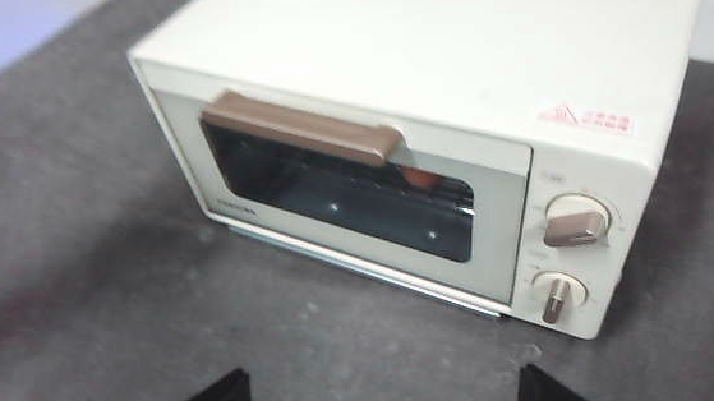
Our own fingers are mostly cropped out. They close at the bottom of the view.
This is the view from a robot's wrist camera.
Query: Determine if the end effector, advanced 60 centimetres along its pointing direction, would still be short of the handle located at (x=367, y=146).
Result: no
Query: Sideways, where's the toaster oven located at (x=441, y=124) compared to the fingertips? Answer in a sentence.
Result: The left/right displacement of the toaster oven located at (x=441, y=124) relative to the tool tip is 3.4 centimetres right.
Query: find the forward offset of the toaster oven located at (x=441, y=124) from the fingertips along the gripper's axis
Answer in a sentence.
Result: The along-axis distance from the fingertips to the toaster oven located at (x=441, y=124) works out to 23.5 centimetres.
